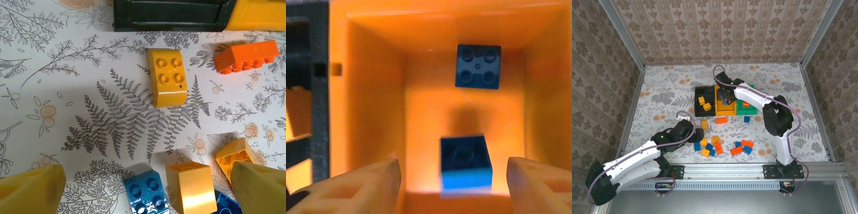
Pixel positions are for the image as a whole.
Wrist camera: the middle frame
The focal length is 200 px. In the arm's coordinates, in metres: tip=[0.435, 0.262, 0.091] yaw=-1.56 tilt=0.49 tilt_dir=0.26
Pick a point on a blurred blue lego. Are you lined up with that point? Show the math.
Blurred blue lego: at (466, 165)
Going straight down, the gripper lands at: (459, 150)
Error right in the image ~ 0.004 m
Error up in the image ~ -0.007 m
Image right, in the arm's axes = (cos(yaw), sin(yaw)) = (cos(-1.56), sin(-1.56)) = (0.011, -1.000)
Image up, in the arm's axes = (-sin(yaw), cos(yaw)) = (1.000, 0.011)
Move = error right * image right + error up * image up = 0.004 * (0.011, -1.000) + (-0.007) * (1.000, 0.011) = (-0.007, -0.004) m
Goal = tip + move = (0.435, 0.262) + (-0.007, -0.004) = (0.428, 0.258) m
Length of the move = sqrt((-0.007)**2 + (-0.004)**2) = 0.008 m
Lined up (within 0.02 m)? 0.008 < 0.02, so yes
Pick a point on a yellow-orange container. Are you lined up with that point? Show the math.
Yellow-orange container: at (368, 71)
Going straight down, the gripper lands at: (459, 150)
Error right in the image ~ -0.049 m
Error up in the image ~ 0.049 m
Image right, in the arm's axes = (cos(yaw), sin(yaw)) = (cos(-1.56), sin(-1.56)) = (0.011, -1.000)
Image up, in the arm's axes = (-sin(yaw), cos(yaw)) = (1.000, 0.011)
Move = error right * image right + error up * image up = -0.049 * (0.011, -1.000) + 0.049 * (1.000, 0.011) = (0.048, 0.050) m
Goal = tip + move = (0.435, 0.262) + (0.048, 0.050) = (0.483, 0.312) m
Length of the move = sqrt(0.048**2 + 0.050**2) = 0.069 m
Lined up (within 0.02 m)? 0.069 >= 0.02, so no
